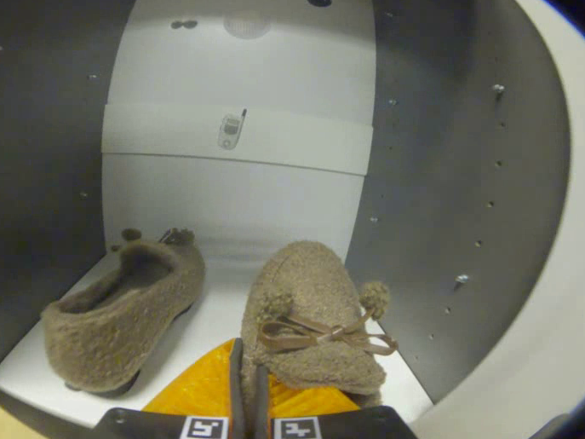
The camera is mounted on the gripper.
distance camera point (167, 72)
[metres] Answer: About 0.270 m.
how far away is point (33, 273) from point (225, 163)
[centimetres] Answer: Around 24.9 cm, point to point.
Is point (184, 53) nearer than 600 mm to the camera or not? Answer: Yes.
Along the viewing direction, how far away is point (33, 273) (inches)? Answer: Roughly 6.4 in.
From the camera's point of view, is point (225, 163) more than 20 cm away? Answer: Yes.
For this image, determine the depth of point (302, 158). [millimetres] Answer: That's 330 mm.
